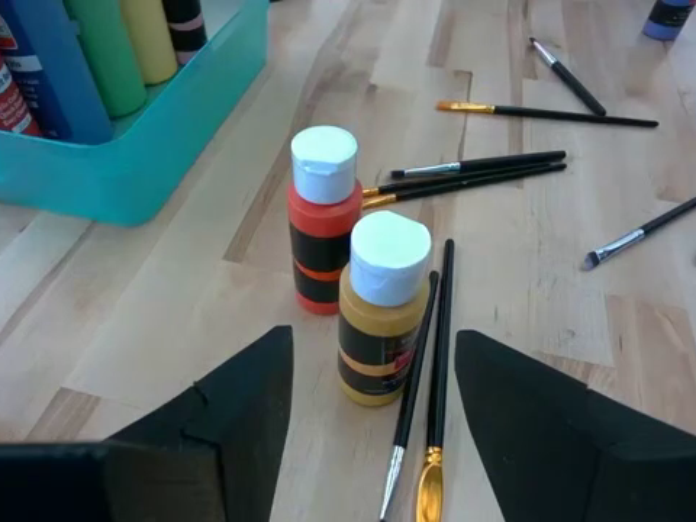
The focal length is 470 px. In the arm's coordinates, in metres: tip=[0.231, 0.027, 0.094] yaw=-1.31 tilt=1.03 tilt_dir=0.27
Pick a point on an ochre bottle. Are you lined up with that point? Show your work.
Ochre bottle: at (384, 283)
Going straight down, the gripper lands at: (360, 484)
Gap right in the picture ≈ 0.007 m
Gap up in the picture ≈ 0.043 m
Picture right, in the arm's axes = (cos(yaw), sin(yaw)) = (cos(-1.31), sin(-1.31)) = (0.258, -0.966)
Picture up, in the arm's axes = (-sin(yaw), cos(yaw)) = (0.966, 0.258)
Move = gap right * picture right + gap up * picture up = 0.007 * (0.258, -0.966) + 0.043 * (0.966, 0.258) = (0.043, 0.004) m
New position = tip + move = (0.231, 0.027) + (0.043, 0.004) = (0.274, 0.031) m
Length of the move = sqrt(0.043^2 + 0.004^2) = 0.043 m
Lined up (within 0.02 m)? 0.043 >= 0.02, so no
